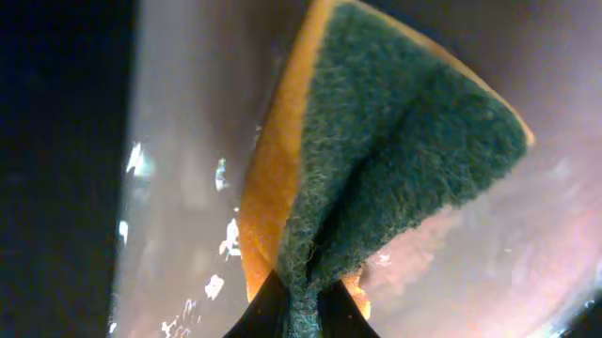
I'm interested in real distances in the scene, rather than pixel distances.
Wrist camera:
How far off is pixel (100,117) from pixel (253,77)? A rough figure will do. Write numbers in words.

four centimetres

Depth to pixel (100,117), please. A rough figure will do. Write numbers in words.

eight centimetres

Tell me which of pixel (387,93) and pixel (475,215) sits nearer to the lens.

pixel (387,93)

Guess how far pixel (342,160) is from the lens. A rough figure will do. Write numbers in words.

eight centimetres

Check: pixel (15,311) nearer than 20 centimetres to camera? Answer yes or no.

yes

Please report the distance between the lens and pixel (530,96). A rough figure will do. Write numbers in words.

eight centimetres

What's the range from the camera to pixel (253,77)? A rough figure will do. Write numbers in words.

eight centimetres

